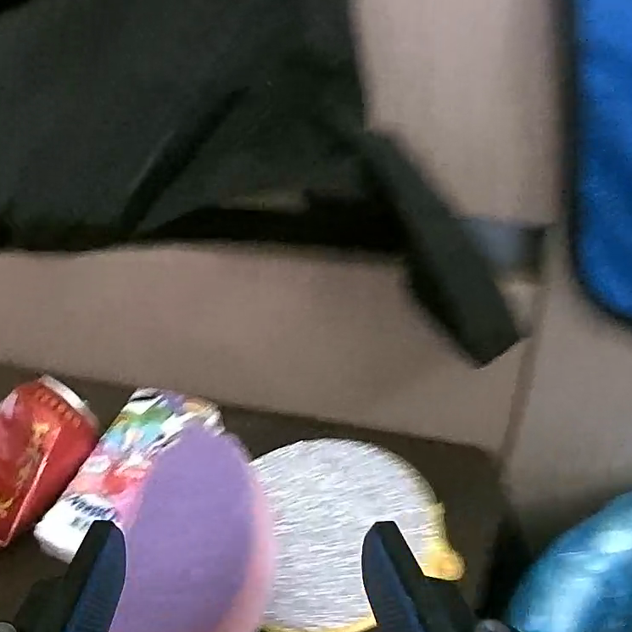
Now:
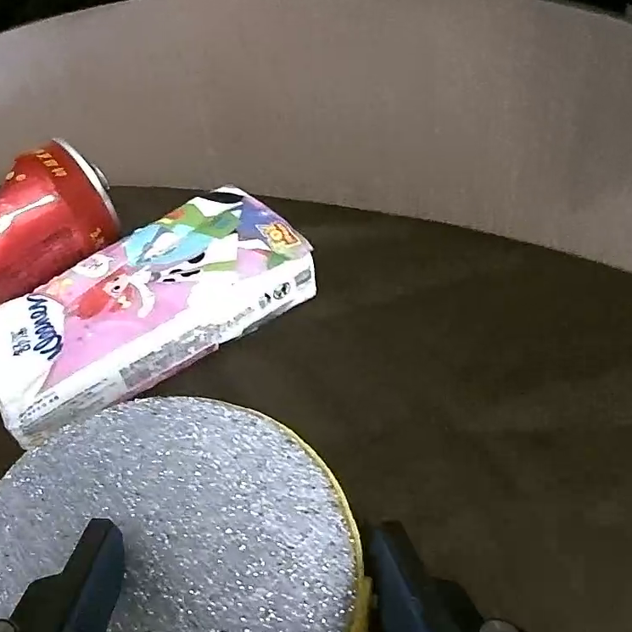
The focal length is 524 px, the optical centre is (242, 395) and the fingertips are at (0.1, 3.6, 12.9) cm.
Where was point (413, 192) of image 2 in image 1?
[274, 392]
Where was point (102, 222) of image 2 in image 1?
[90, 434]
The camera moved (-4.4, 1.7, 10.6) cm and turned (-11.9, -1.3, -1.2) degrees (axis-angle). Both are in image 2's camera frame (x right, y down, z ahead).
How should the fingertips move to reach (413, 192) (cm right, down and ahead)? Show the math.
In image 1: (274, 392)
Lens distortion: too large to triangulate
Estimated depth ~ 19.0 cm
Right of the camera ~ 6.8 cm
Down from the camera ~ -8.1 cm
Offset = (right, down, depth) - fingertips = (6.8, -8.1, 19.0) - (0.1, 3.6, 12.9) = (6.7, -11.7, 6.1) cm
Between the fingers? no
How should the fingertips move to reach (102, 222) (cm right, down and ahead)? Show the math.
In image 1: (90, 434)
Lens distortion: too large to triangulate
Estimated depth ~ 17.4 cm
Right of the camera ~ -5.0 cm
Down from the camera ~ -6.1 cm
Offset = (right, down, depth) - fingertips = (-5.0, -6.1, 17.4) - (0.1, 3.6, 12.9) = (-5.1, -9.7, 4.5) cm
Between the fingers? no
